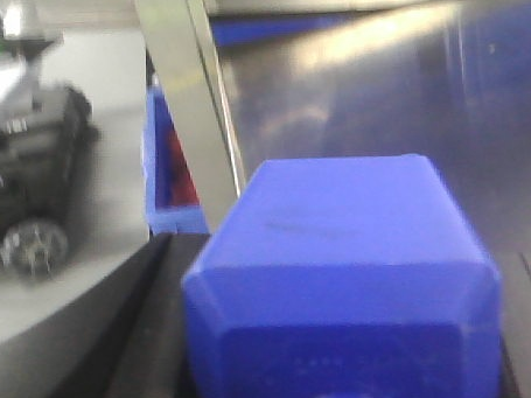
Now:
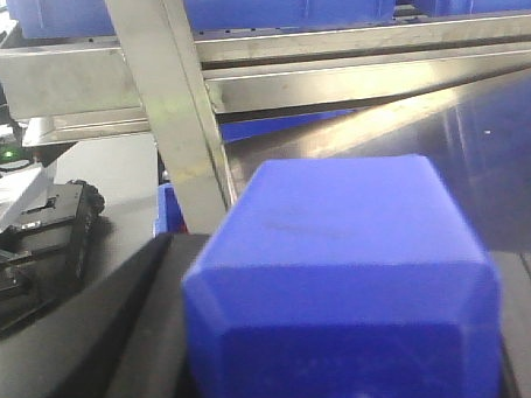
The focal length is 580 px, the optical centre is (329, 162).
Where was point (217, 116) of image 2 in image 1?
[210, 17]
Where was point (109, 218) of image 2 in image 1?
[96, 125]
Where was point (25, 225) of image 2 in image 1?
[11, 129]
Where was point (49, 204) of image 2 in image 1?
[35, 108]
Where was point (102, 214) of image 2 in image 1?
[89, 120]
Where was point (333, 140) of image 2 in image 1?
[330, 50]
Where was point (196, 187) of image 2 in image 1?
[186, 90]
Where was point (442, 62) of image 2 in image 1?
out of view
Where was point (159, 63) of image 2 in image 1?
out of view
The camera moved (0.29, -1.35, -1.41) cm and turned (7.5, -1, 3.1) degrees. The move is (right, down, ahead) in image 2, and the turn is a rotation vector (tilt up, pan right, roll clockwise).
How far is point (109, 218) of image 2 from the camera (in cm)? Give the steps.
Same point in image 1: (96, 125)
Lens distortion: small
Corrected for the turn = (96, 125) rotated by (-7.5, 1, -3.1) degrees = (108, 213)
Disparity in y = 213 − 218 = -5 px, too small to triangulate
Depth by eye ≈ 182.6 cm
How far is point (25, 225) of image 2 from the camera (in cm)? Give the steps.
Same point in image 1: (11, 129)
Lens distortion: too large to triangulate
Depth by eye ≈ 157.5 cm
